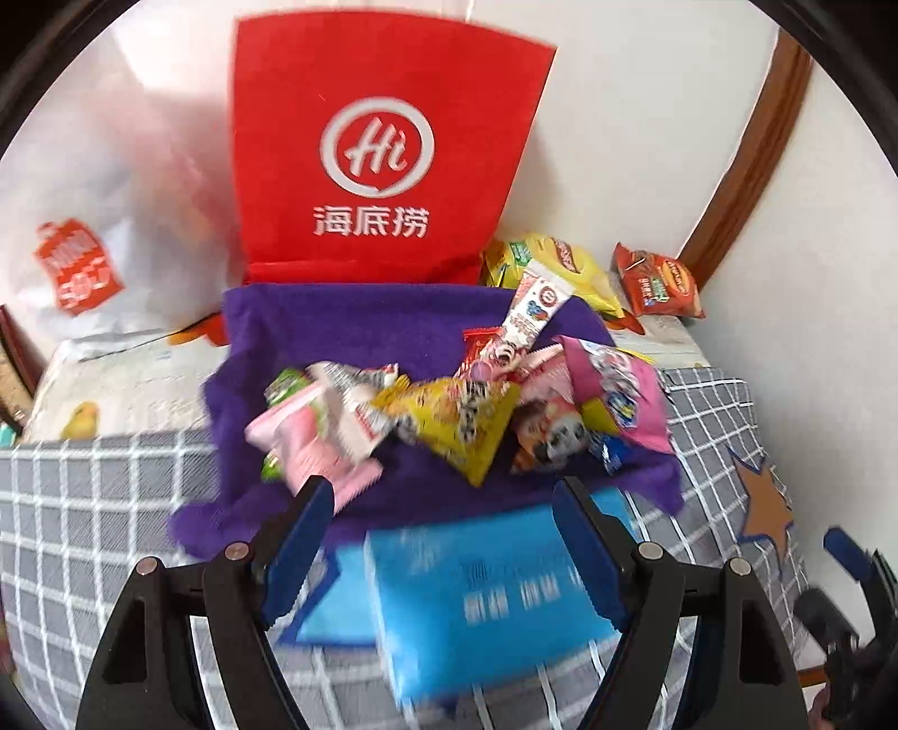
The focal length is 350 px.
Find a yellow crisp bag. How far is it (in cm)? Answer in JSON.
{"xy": [459, 416], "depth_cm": 20.8}
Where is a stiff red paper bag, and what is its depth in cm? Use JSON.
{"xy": [381, 130], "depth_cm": 19.6}
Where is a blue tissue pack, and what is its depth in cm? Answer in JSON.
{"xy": [472, 602], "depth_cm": 13.6}
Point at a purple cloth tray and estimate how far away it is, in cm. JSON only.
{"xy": [279, 325], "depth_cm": 25.9}
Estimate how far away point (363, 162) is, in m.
0.215
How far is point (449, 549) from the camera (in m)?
0.150
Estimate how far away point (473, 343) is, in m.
0.294
